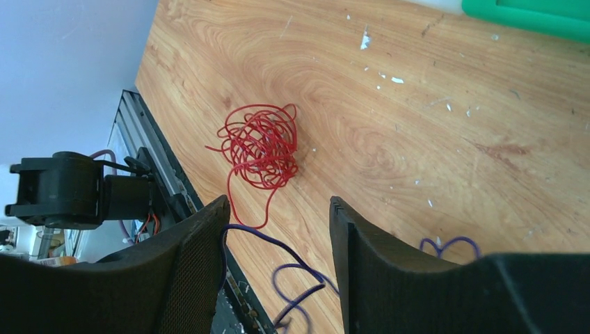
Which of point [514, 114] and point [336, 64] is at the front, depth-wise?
point [514, 114]
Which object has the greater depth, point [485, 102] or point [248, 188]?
point [248, 188]
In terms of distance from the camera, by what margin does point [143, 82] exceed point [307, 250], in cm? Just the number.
31.9
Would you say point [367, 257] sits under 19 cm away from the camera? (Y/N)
Y
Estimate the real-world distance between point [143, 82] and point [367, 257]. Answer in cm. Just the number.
58.2
